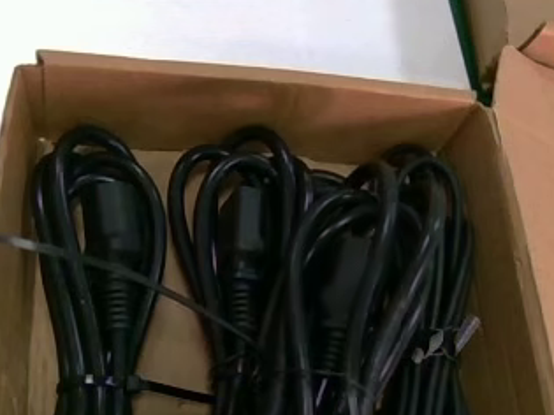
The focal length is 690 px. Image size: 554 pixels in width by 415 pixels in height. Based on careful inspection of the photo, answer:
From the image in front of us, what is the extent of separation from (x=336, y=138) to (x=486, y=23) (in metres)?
0.119

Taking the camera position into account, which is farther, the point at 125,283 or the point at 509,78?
the point at 509,78

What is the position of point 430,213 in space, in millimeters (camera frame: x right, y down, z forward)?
(61, 3, 280)

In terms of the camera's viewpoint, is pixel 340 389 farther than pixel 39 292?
No

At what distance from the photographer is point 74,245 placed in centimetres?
25.4

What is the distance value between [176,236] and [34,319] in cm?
6.3

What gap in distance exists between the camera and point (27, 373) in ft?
0.816

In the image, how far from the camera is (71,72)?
257mm

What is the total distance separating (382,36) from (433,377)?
0.623ft

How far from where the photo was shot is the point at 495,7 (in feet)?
1.168

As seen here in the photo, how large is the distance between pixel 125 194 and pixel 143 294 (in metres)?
0.041

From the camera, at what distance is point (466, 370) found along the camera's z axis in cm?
28.3

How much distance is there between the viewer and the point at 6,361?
9.08 inches

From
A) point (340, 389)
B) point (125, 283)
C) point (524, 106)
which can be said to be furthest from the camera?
point (524, 106)

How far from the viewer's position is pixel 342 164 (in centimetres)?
32.5

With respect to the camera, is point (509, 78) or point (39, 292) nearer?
point (39, 292)

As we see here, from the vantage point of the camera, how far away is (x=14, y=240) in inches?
9.37

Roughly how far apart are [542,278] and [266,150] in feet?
0.405

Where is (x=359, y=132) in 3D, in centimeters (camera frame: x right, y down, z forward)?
(3.6, -3.2, 30.5)

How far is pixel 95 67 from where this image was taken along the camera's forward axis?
25.6cm

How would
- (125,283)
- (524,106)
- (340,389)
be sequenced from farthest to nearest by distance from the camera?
(524,106) → (125,283) → (340,389)

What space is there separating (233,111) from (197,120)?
1.5 centimetres

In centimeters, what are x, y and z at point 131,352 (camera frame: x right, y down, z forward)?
(-5.3, 5.3, 24.5)
